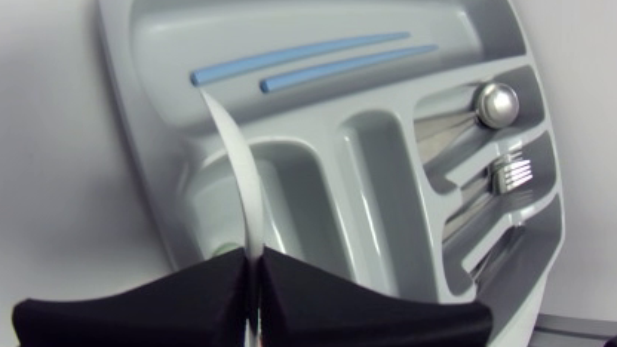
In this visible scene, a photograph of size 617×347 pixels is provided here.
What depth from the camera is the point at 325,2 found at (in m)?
0.20

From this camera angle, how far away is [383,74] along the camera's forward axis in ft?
0.72

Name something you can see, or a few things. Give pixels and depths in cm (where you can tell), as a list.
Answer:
- knife [239,175]
- spoon [494,104]: 28.4 cm
- fork [513,175]: 29.8 cm
- tray [138,49]

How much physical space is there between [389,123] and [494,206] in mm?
184

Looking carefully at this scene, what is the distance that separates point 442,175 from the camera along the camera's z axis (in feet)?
0.69

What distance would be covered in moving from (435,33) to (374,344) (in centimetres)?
28.9

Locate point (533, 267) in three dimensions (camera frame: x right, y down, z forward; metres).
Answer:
(0.224, 0.091, 0.268)

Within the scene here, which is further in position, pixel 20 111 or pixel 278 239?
pixel 278 239

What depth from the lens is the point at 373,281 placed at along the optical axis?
0.614 ft

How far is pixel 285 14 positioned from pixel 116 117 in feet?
0.37

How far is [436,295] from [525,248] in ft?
0.68

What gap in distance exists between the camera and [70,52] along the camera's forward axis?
12.0 centimetres

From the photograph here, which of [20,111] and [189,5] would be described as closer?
[20,111]

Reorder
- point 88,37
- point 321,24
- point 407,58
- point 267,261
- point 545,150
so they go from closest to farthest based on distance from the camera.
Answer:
point 267,261 < point 88,37 < point 321,24 < point 407,58 < point 545,150

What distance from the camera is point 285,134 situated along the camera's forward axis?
133 mm

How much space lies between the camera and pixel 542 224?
308 millimetres

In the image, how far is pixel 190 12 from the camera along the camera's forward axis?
0.15 meters

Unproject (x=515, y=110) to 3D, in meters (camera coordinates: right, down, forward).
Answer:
(0.212, -0.061, 0.292)
